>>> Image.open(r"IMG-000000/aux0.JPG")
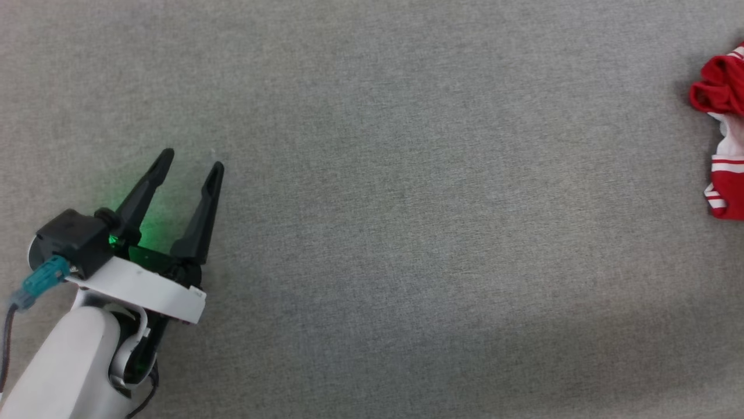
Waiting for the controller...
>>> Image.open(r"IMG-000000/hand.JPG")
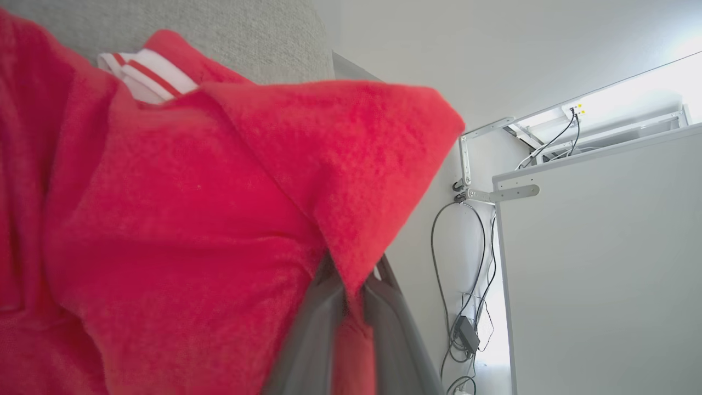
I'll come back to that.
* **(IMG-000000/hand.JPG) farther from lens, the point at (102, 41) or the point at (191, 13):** The point at (191, 13)
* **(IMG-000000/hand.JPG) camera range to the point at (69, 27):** 0.133 m
